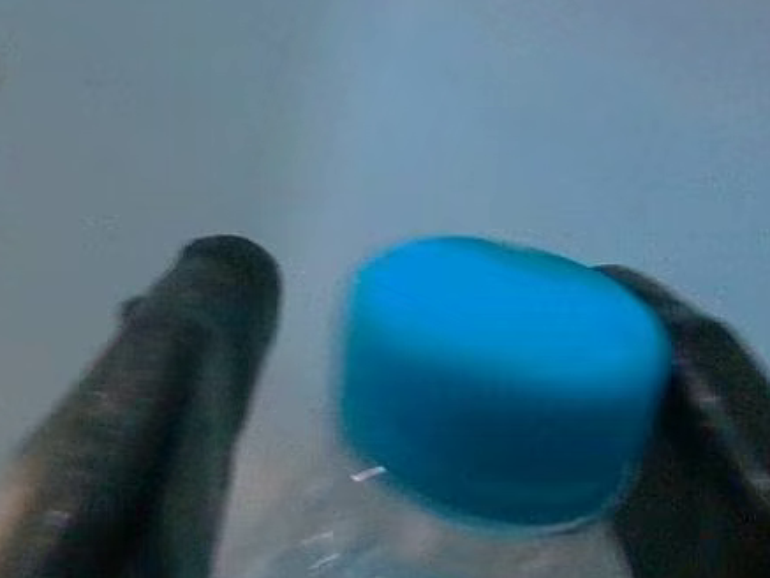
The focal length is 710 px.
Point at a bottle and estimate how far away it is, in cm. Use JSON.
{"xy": [488, 499], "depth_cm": 6.8}
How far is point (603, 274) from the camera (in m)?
0.08
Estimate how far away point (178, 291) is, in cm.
7.7
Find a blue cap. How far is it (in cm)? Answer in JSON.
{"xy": [504, 372], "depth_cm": 6.6}
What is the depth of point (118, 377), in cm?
6.4
